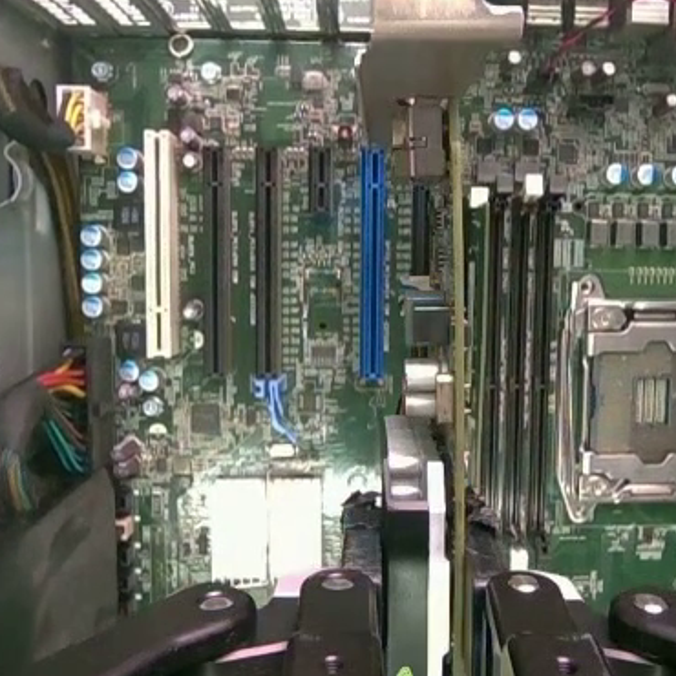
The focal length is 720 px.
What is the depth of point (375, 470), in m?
0.295
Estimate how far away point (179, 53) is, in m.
0.278
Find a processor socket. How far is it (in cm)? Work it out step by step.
Pixel: (649, 369)
Endpoints: (646, 502), (649, 299)
Size in the image = sqrt((649 - 646)^2 + (502 - 299)^2) = 203 px
True size: about 8.4 cm
Depth = focal length * true size / size in the image = 720 * 8.4 / 203 = 29.8 cm
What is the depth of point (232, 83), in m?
0.281
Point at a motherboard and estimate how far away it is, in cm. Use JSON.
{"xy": [669, 192], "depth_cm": 29.1}
